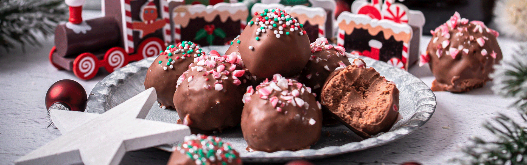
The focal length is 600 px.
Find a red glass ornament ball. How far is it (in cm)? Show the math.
Position in the image: (67, 95)
Edge pixels: (47, 92), (87, 98)
Apparent size = sqrt((87 - 47)^2 + (98 - 92)^2) = 40 px
Physical size ≈ 2.0 cm
Distance = focal length * physical size / apparent size = 600 * 2.0 / 40 = 30.0 cm
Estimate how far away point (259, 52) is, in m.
0.256
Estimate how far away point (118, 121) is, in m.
0.249
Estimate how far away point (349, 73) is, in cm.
26.4
